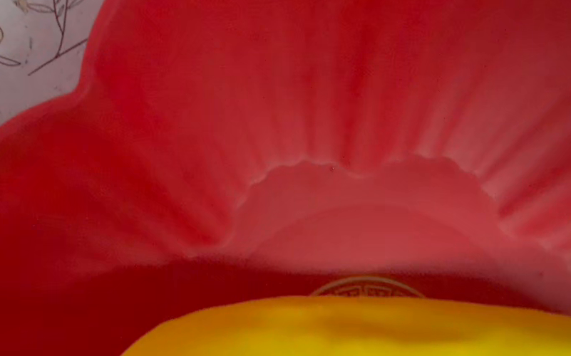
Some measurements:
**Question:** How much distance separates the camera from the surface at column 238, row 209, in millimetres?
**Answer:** roughly 150mm

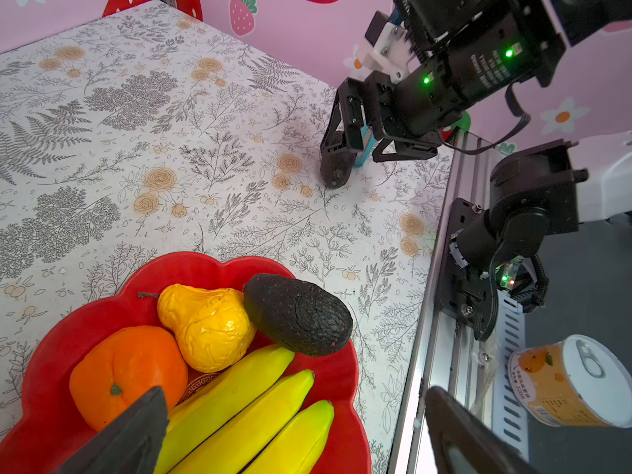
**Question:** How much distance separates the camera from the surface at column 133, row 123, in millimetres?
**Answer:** roughly 377mm

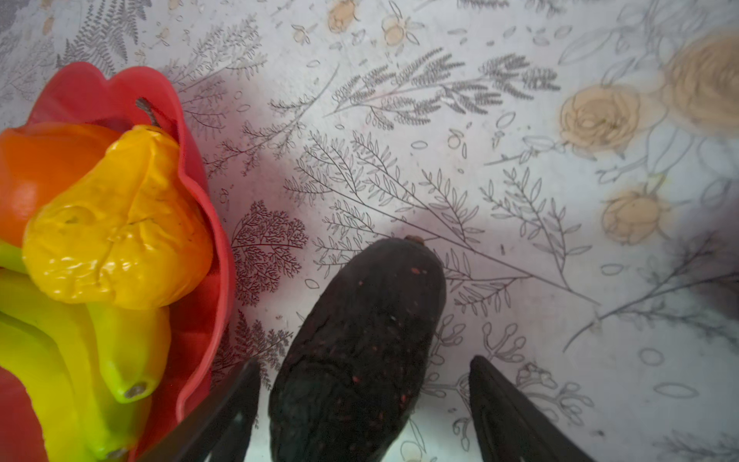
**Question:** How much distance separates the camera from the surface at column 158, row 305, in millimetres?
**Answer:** roughly 124mm

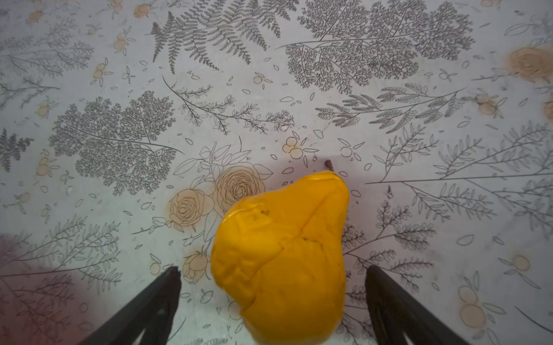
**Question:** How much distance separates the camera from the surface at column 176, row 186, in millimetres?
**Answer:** roughly 153mm

